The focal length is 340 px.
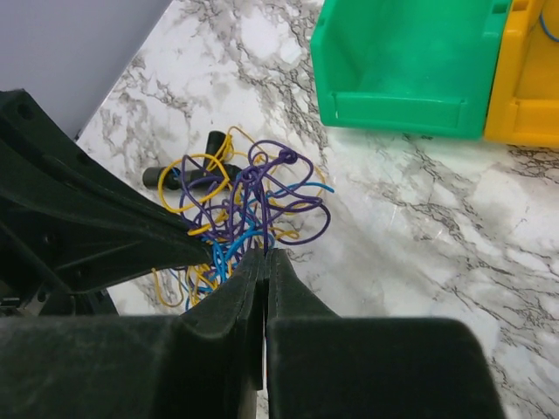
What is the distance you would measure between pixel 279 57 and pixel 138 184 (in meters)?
0.23

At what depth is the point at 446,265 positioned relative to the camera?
0.798 feet

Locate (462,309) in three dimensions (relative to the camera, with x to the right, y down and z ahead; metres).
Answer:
(0.123, 0.067, 0.232)

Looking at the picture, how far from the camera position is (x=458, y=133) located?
0.755 feet

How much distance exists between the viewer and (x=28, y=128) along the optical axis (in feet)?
0.52

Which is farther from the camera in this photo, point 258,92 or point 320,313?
point 258,92

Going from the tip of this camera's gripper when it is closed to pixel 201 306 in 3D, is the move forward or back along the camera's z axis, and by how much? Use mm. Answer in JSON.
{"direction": "back", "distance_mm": 65}

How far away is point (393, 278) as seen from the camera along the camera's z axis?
259 millimetres

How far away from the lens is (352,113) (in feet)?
0.87

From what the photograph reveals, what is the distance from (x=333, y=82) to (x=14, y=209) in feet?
0.72

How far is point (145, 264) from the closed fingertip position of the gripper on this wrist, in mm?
86

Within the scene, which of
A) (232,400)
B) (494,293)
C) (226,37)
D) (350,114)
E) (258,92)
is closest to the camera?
(232,400)

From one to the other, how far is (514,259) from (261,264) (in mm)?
192

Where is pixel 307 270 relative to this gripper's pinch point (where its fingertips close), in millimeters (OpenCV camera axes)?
(28, 31, 145)

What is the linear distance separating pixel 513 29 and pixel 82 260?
0.858 ft

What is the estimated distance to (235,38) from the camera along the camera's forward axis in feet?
1.33

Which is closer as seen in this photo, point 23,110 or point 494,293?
point 23,110

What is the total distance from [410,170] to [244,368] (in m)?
0.24

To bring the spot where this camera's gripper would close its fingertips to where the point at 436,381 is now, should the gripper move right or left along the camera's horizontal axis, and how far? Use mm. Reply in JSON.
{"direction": "right", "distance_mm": 20}

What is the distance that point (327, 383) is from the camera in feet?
0.10

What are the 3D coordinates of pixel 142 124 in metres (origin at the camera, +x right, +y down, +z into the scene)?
(-0.186, -0.116, 0.456)

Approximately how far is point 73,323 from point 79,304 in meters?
0.47

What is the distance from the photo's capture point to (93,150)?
0.50 m

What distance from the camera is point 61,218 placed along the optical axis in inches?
6.67

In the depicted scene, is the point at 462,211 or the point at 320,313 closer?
the point at 320,313

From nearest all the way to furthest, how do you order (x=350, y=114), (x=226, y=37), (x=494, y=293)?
1. (x=494, y=293)
2. (x=350, y=114)
3. (x=226, y=37)

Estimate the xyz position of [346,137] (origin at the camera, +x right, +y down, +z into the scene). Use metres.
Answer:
(0.057, -0.066, 0.305)
